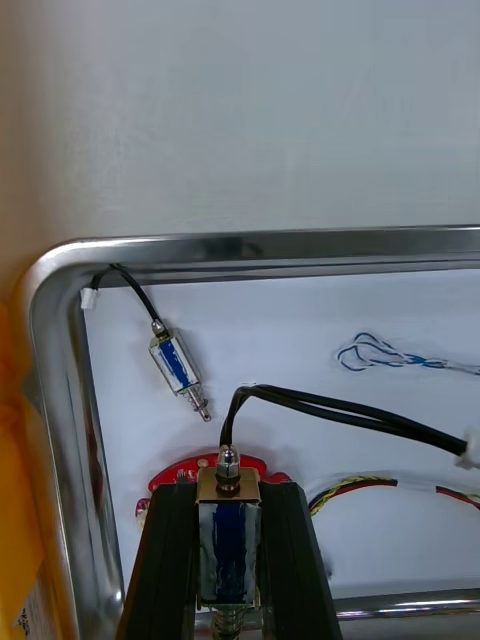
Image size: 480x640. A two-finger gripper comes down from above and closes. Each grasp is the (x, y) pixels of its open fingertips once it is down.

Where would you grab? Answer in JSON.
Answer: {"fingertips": [[260, 424], [291, 356]]}

